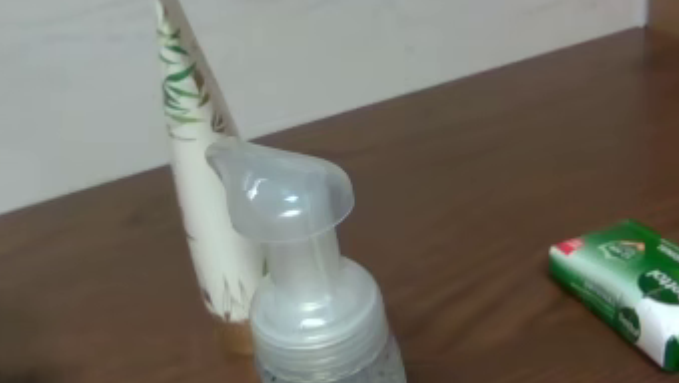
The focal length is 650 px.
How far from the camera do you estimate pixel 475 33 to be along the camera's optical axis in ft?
2.22

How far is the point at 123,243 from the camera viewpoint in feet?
1.63

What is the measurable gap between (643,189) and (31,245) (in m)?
0.47

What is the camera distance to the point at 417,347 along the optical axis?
13.82 inches

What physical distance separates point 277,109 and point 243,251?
32.2cm

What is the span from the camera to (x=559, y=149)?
52.1 cm

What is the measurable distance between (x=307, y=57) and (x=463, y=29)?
0.16 m

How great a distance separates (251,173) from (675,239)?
307mm

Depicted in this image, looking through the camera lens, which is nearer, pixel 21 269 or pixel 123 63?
pixel 21 269

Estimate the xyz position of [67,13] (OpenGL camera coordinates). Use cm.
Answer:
(-23.0, 15.1, -53.1)

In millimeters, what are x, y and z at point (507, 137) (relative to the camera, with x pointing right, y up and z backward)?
(137, 44, -555)

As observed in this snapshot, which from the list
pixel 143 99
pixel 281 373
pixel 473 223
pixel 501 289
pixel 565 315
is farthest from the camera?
pixel 143 99

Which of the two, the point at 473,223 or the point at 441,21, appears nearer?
the point at 473,223

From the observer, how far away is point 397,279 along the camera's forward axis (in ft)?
1.33

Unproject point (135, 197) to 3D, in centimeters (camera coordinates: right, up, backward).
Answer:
(-18.3, -0.5, -56.7)

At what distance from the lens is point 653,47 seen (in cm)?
67.8

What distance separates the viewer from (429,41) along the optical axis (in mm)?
662

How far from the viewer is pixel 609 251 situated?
0.36 m

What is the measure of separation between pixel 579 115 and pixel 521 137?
5.8 cm

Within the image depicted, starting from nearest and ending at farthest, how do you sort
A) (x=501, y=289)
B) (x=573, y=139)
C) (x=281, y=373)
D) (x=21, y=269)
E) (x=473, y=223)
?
(x=281, y=373), (x=501, y=289), (x=473, y=223), (x=21, y=269), (x=573, y=139)

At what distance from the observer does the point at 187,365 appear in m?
0.36

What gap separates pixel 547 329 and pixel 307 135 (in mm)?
330

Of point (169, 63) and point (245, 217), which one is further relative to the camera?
point (169, 63)
